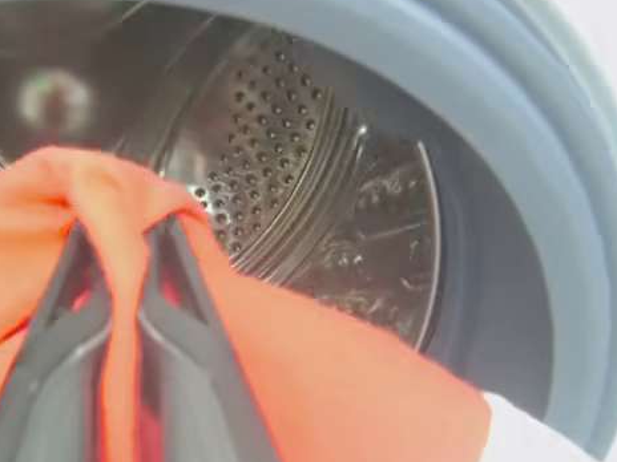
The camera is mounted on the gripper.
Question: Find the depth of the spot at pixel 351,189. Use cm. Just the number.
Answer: 59.3

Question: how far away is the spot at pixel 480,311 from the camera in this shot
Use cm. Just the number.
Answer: 25.8

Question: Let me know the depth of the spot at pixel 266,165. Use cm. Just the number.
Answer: 59.7

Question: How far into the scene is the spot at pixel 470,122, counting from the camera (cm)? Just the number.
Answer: 16.6

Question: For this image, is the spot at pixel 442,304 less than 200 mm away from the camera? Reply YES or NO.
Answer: NO.

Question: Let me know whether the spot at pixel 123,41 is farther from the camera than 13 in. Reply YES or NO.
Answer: YES.

